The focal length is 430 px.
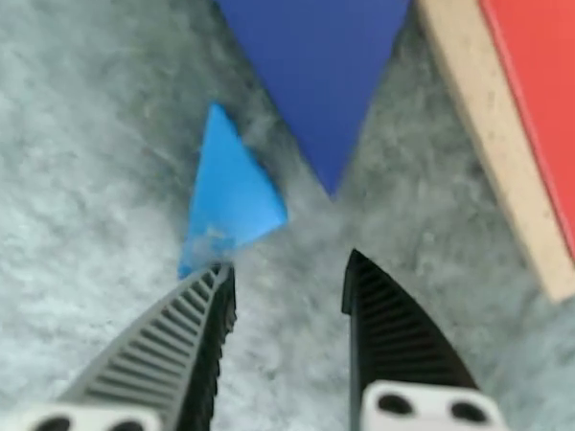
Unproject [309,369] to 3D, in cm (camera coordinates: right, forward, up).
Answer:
(0.8, 15.6, -5.4)

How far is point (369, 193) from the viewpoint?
4.74 inches

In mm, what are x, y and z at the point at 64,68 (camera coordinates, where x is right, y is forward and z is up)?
(-51, 98, 34)

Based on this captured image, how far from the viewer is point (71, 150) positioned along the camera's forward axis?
0.356 feet

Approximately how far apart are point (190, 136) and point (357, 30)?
0.154ft

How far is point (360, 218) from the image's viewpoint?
124 millimetres

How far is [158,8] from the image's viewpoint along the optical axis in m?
0.093

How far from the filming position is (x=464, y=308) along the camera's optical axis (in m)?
0.145

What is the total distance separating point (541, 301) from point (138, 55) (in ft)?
0.466

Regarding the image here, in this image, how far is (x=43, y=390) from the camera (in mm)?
153

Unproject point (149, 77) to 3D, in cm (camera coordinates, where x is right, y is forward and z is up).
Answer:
(-3.2, 10.0, 3.2)

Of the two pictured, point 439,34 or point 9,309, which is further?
point 9,309

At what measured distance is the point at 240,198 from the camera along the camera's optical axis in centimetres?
11.3

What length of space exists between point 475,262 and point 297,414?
9.0cm

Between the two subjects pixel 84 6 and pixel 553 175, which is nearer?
pixel 84 6

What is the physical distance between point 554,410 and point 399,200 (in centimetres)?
12.9

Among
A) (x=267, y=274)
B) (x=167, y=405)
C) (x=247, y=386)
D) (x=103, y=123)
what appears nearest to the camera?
(x=167, y=405)

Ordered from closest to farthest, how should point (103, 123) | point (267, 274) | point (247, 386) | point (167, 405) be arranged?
1. point (167, 405)
2. point (103, 123)
3. point (267, 274)
4. point (247, 386)

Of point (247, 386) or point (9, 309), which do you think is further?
point (247, 386)

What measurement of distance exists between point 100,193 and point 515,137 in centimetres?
10.5

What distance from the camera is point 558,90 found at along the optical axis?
0.101m

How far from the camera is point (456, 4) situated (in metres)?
0.088

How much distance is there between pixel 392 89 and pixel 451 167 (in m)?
0.028
